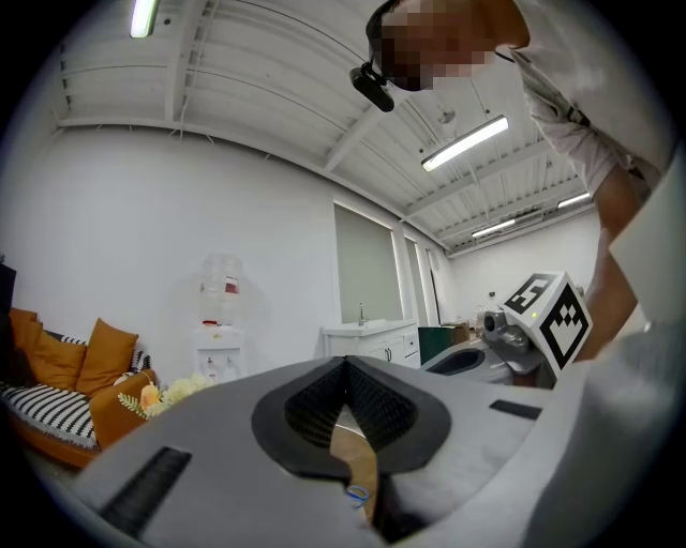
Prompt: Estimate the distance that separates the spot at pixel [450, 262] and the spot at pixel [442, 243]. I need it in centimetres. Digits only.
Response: 98

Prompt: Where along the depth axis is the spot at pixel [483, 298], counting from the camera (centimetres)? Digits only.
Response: 395

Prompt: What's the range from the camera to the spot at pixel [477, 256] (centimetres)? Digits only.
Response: 420

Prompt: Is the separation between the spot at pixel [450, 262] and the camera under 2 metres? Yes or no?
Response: no

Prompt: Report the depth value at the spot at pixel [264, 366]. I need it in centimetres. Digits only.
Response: 111

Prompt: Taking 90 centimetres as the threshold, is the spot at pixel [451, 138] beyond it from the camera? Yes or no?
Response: yes

